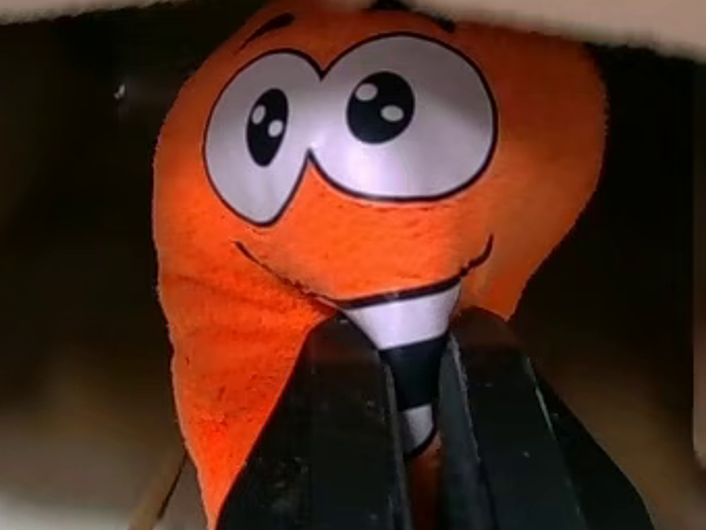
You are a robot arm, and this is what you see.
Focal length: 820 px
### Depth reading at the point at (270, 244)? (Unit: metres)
about 0.095m

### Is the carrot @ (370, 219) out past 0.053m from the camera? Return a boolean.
true

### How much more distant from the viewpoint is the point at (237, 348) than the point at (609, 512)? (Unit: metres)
about 0.034m

